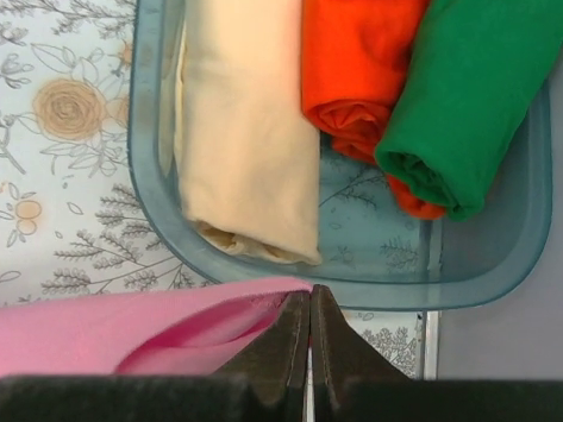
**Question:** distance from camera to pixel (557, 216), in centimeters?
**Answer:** Around 28.0 centimeters.

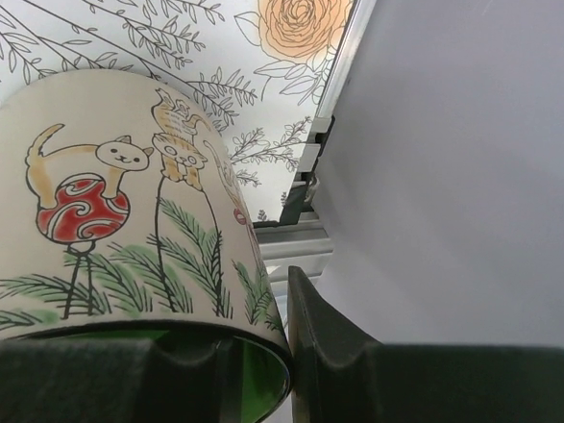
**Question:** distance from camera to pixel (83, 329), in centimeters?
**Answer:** Around 6.6 centimeters.

